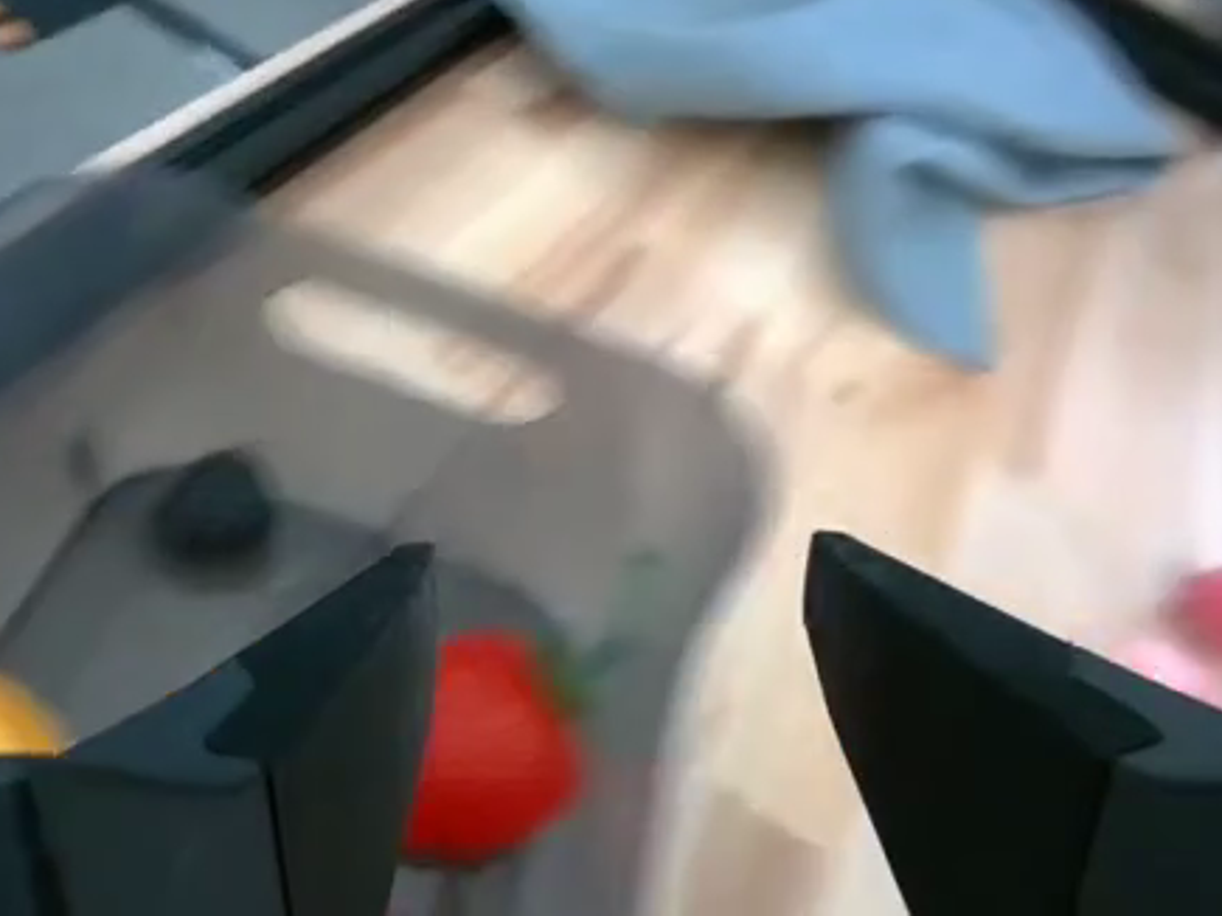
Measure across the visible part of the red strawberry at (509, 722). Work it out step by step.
Actual size ≈ 4.2 cm
Edge pixels: (483, 861), (526, 638)
Size in the image = √((526 − 483)² + (861 − 638)²) = 227 px
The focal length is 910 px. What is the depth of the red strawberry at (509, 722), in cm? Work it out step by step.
Distance = focal length × actual size / size in the image = 910 × 4.2 / 227 = 16.8 cm
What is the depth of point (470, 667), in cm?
17.5
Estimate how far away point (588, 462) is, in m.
0.18
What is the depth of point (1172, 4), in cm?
54.4
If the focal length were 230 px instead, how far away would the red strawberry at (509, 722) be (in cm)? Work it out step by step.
Distance = focal length × actual size / size in the image = 230 × 4.2 / 227 = 4.3 cm
